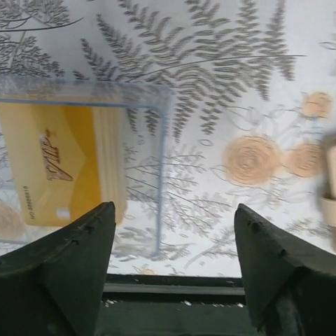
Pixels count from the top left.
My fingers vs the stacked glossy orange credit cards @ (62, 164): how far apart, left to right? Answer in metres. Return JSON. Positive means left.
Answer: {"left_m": 0.066}
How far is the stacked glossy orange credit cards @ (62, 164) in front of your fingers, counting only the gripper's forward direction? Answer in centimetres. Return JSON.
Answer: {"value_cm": 3.6}
